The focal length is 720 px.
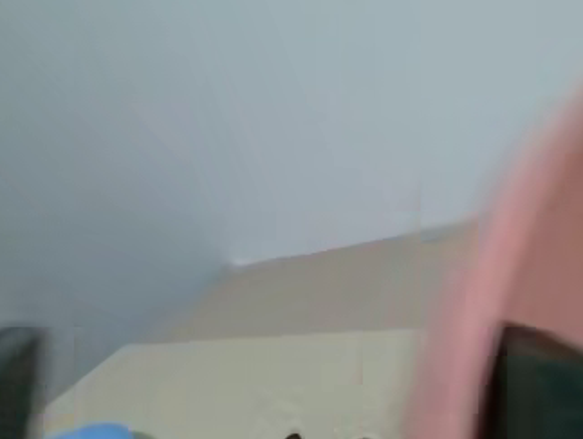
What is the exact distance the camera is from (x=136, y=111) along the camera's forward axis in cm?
95.3

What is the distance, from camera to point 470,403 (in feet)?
0.274

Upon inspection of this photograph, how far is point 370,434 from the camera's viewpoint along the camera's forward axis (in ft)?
1.472

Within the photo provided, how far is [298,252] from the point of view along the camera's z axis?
91.2 centimetres

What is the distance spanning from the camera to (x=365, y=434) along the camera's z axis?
451 mm

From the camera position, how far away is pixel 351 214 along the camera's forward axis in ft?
2.764

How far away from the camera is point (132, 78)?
92.4 cm

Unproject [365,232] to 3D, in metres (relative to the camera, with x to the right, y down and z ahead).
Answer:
(0.083, 0.016, 0.846)

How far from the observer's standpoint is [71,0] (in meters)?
0.915

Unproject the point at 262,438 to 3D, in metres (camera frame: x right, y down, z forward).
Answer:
(-0.020, 0.158, 0.508)

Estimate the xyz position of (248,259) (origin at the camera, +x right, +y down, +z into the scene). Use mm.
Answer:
(-60, 54, 971)

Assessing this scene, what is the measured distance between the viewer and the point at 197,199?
97.1 centimetres
